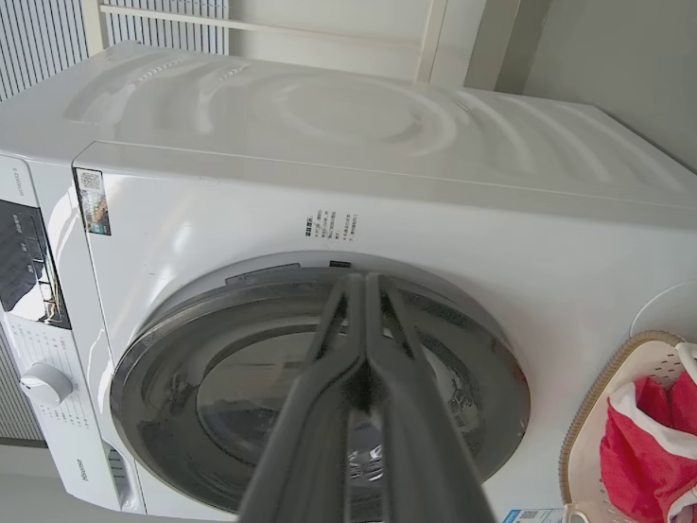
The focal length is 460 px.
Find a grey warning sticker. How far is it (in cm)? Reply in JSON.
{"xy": [92, 196], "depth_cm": 43.0}
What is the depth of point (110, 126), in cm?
48.7
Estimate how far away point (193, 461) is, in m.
0.616
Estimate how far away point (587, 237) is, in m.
0.462
